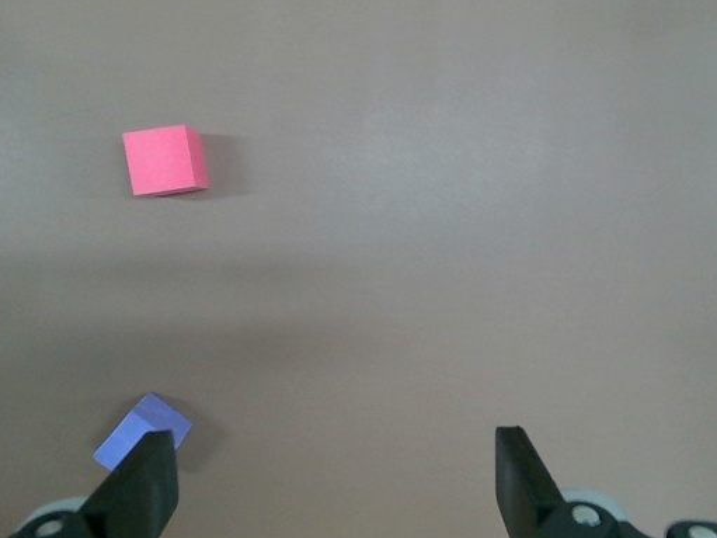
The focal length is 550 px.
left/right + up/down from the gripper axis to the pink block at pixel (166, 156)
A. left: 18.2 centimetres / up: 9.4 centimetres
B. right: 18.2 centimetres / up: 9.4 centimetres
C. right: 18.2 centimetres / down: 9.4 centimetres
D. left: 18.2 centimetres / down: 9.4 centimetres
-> A. left: 18.2 centimetres / up: 9.4 centimetres
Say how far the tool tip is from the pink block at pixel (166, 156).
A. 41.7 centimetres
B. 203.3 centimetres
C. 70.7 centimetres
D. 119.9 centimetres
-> A. 41.7 centimetres
